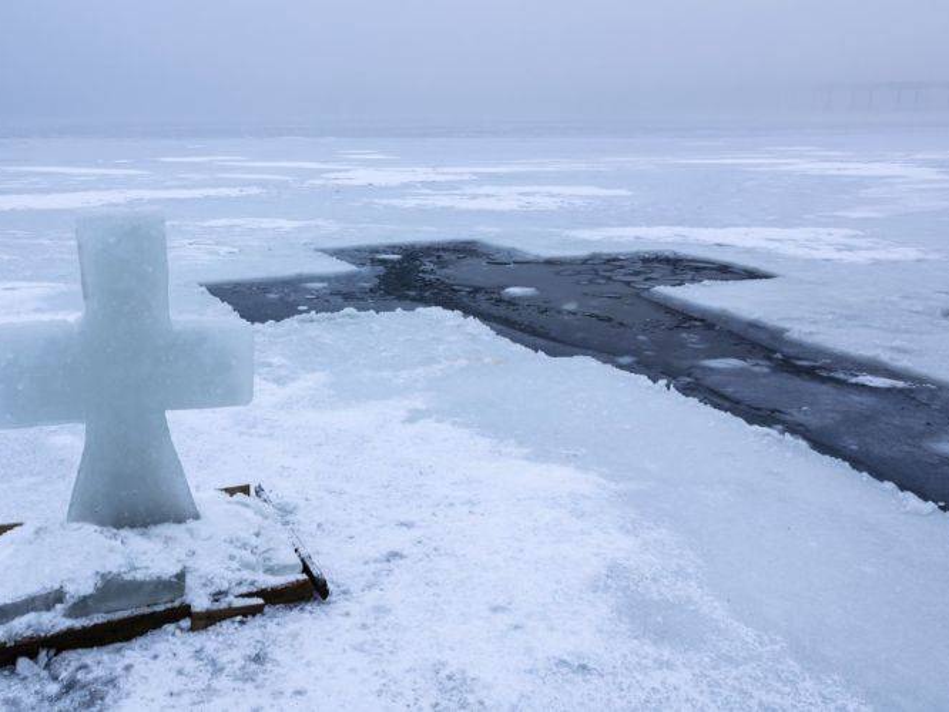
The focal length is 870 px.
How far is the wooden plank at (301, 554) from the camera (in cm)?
247.9
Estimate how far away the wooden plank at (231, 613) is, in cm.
230.3
